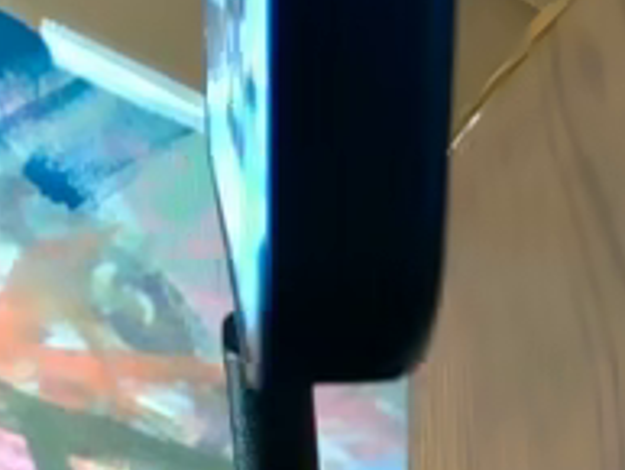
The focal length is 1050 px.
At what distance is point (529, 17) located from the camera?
0.79 m

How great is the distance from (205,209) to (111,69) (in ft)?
0.54

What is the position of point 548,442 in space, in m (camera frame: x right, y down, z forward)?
(0.121, 0.107, 0.552)

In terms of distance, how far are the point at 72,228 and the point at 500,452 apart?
1.734ft

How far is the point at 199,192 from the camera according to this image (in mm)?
942

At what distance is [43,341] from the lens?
108.7 cm

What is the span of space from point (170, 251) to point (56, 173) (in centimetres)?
13.0

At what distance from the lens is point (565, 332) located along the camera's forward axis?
1.918 feet

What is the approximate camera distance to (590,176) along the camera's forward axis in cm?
63.4

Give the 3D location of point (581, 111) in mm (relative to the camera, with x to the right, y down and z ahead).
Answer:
(172, -80, 683)

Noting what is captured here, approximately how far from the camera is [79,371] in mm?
1112

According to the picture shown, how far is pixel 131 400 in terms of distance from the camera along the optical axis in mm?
1135

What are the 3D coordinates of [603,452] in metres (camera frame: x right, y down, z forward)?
(0.137, 0.102, 0.506)

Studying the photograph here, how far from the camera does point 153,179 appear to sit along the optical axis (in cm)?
93.9

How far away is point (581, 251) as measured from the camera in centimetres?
60.8
